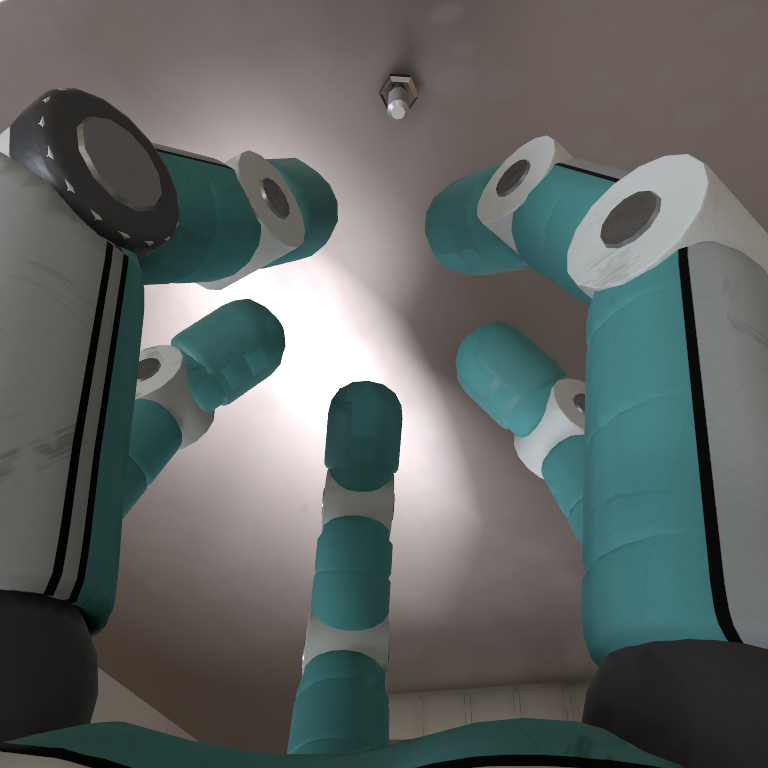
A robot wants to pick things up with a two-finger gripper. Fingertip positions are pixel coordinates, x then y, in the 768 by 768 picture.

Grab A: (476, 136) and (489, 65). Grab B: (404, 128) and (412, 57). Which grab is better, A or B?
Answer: B

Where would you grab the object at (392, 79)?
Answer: [[398, 133], [401, 48]]

